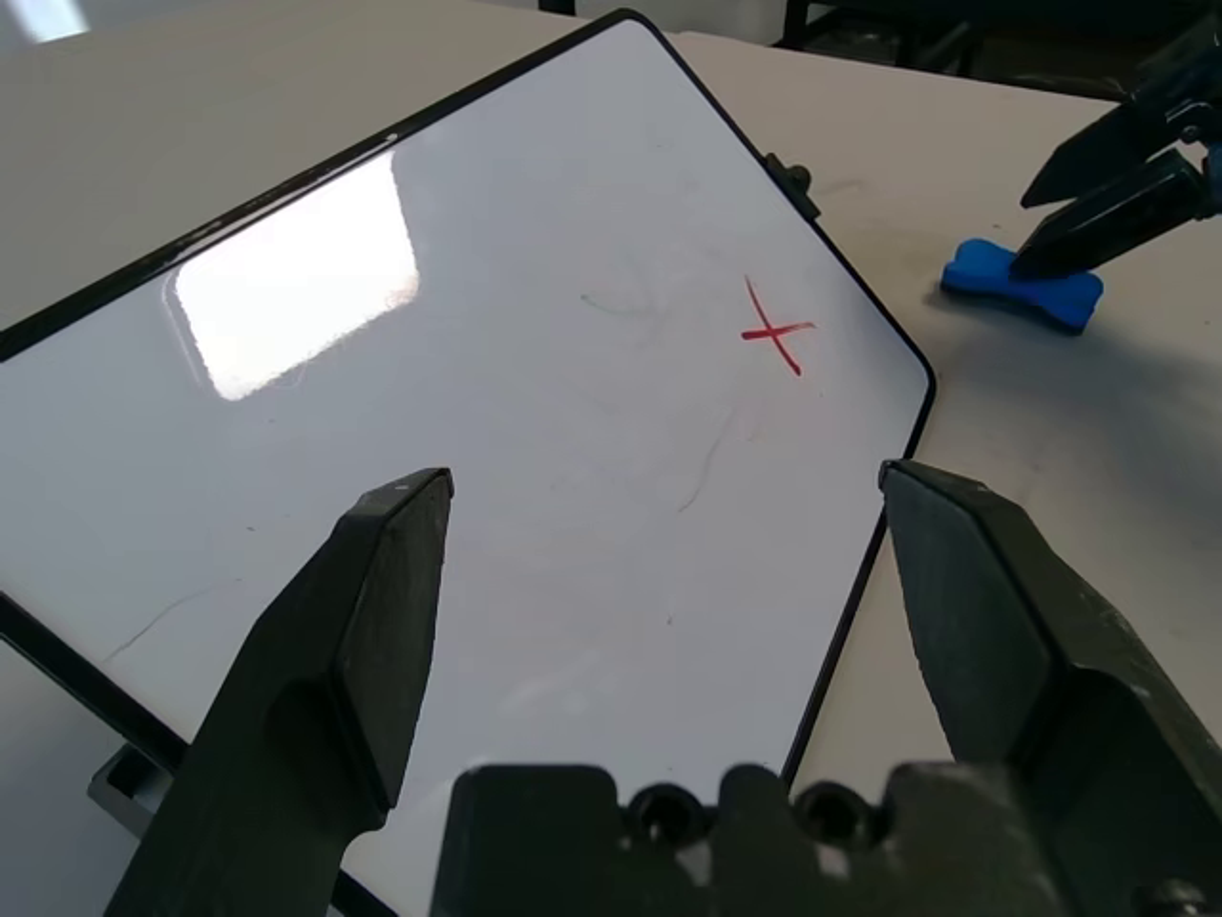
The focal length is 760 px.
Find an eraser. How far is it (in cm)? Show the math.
Location: (1028, 287)
Edge pixels: (951, 259), (1094, 307)
Span in the image = sqrt((1094 - 951)^2 + (307 - 259)^2) = 151 px
True span ≈ 6.9 cm
Distance = focal length * true span / span in the image = 760 * 6.9 / 151 = 34.7 cm
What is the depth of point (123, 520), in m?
0.152
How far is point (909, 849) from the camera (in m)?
0.061
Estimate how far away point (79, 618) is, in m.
0.143
